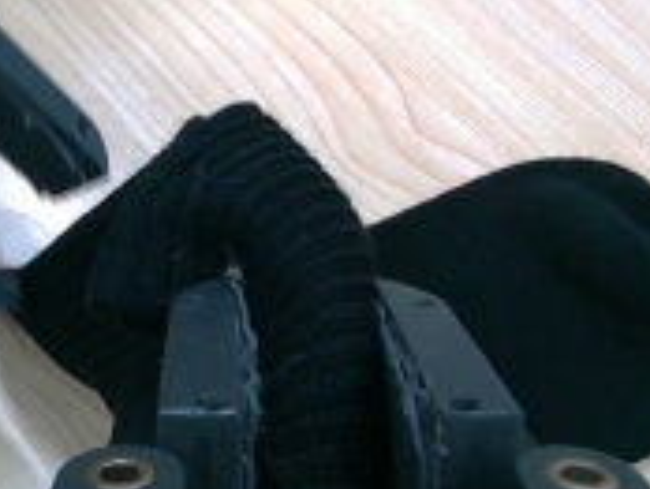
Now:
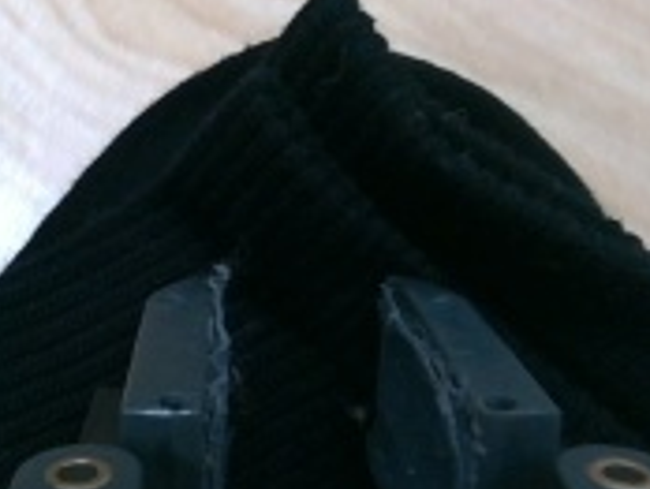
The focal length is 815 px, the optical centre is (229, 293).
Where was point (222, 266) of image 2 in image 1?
moved
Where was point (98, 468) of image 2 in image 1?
on the gripper
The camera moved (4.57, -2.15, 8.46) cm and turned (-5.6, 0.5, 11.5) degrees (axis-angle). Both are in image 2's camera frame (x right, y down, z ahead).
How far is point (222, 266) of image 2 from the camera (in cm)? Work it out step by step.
Same point in image 1: it moved, so can't triangulate
Depth ≈ 10.2 cm
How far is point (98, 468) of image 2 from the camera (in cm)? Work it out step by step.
Same point in image 1: it moves with the camera, so can't triangulate
Depth ≈ 6.8 cm
